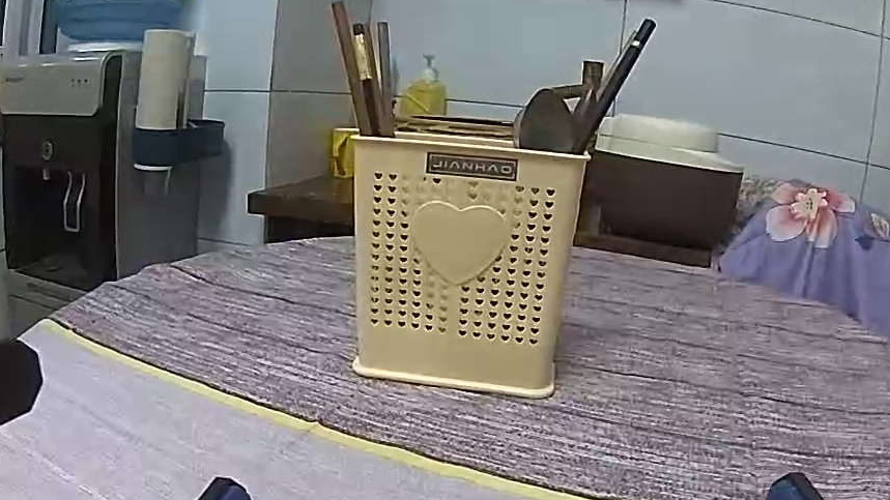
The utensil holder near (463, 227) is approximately 13 centimeters in width.
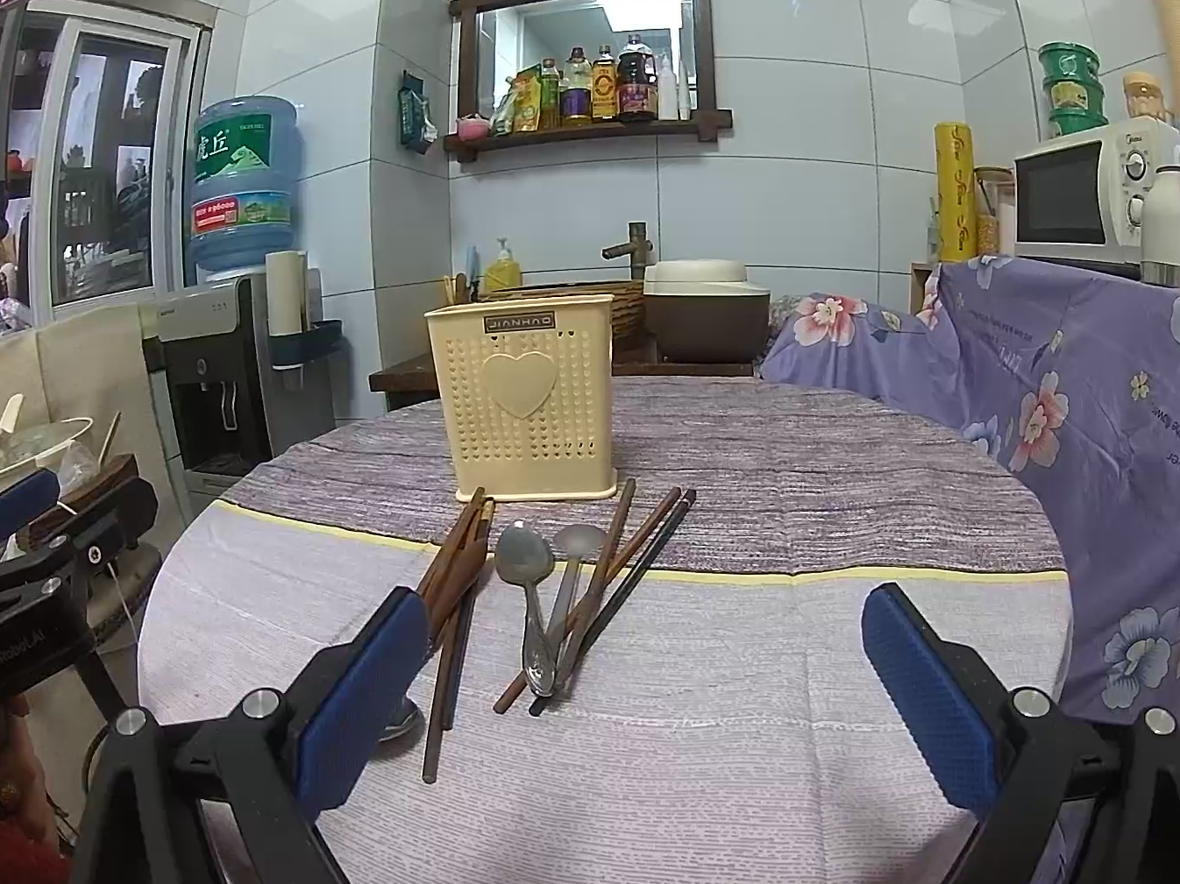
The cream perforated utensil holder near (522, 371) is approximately 13 centimeters in width.
